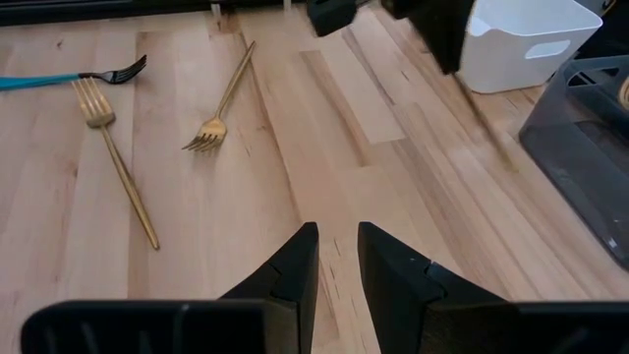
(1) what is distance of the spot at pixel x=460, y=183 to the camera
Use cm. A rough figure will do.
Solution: Somewhere near 31 cm.
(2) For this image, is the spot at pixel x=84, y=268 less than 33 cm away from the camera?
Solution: Yes.
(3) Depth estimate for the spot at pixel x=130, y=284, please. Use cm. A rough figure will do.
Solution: The camera is 23 cm from the spot at pixel x=130, y=284.
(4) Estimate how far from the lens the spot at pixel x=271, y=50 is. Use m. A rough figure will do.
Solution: Somewhere near 0.42 m.
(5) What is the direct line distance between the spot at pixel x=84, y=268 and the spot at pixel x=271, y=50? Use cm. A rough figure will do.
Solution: I get 32 cm.
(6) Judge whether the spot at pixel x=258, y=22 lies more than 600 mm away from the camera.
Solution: No.
